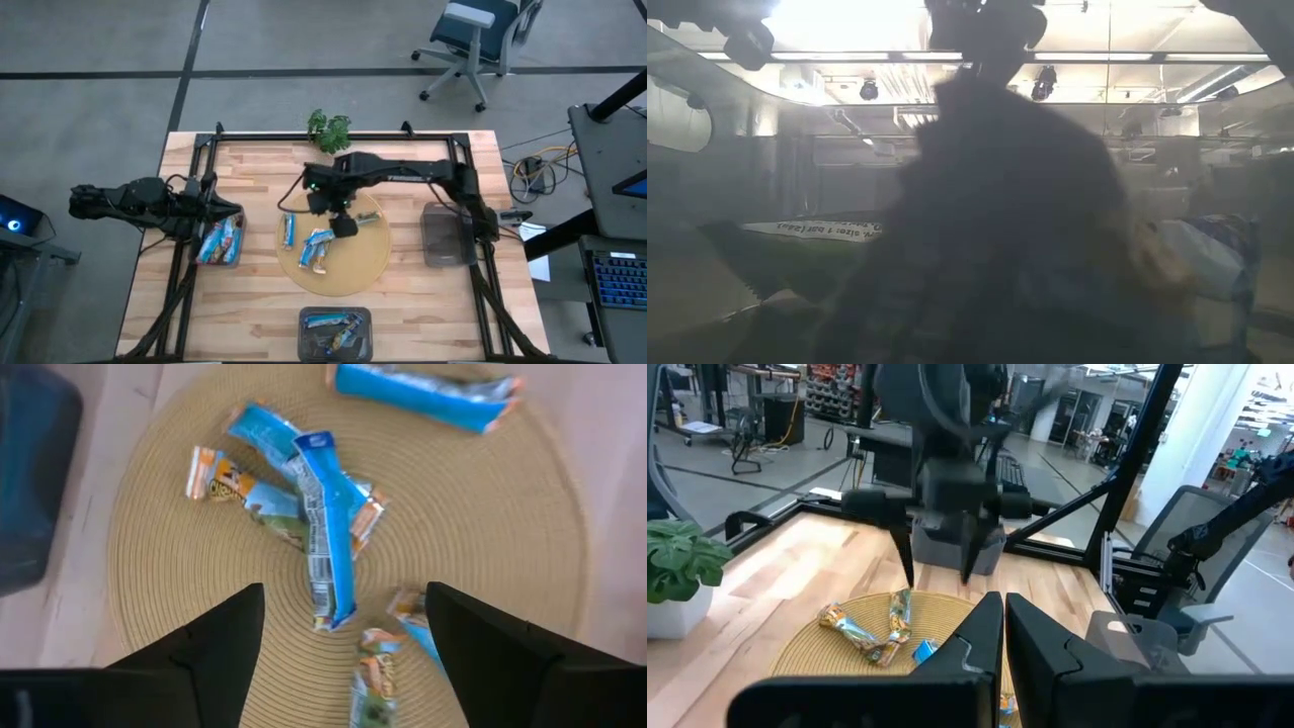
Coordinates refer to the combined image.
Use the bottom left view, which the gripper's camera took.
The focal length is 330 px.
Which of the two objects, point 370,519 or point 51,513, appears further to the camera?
point 51,513

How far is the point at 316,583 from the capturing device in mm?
216

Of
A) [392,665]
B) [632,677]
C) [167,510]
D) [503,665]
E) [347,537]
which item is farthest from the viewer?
[167,510]

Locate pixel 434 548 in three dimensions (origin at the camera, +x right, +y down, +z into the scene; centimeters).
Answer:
(8.3, 0.4, 24.1)

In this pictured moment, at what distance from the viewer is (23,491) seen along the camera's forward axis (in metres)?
0.235

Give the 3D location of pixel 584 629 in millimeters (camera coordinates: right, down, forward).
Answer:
(192, 63, 237)

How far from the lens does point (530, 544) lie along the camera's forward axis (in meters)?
0.235

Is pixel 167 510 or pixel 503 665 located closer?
pixel 503 665

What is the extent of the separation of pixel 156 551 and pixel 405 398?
220 mm

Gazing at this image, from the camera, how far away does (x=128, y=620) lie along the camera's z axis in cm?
26.8

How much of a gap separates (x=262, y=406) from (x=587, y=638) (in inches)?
11.63

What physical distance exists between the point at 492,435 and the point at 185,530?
0.241m

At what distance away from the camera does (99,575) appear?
0.884 feet

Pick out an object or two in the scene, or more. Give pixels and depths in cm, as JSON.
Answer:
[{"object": "Granola Bars", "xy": [329, 525], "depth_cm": 20.6}]

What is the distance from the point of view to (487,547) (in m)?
0.237

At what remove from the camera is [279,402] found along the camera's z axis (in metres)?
0.248

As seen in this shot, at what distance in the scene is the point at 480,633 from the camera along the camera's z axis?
0.252 ft

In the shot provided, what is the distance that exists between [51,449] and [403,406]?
0.862 feet
